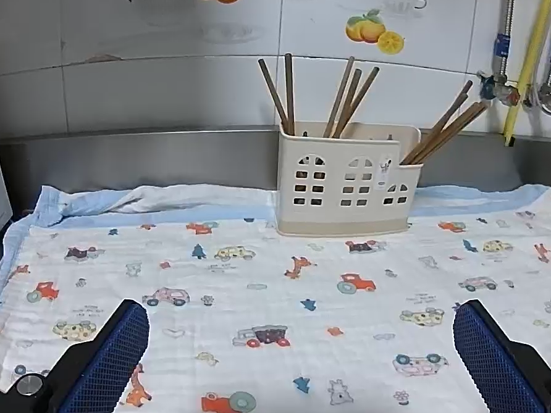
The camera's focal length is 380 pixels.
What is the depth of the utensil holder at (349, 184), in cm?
52.4
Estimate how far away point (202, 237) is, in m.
0.495
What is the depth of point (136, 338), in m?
0.102
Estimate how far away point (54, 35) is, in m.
0.439
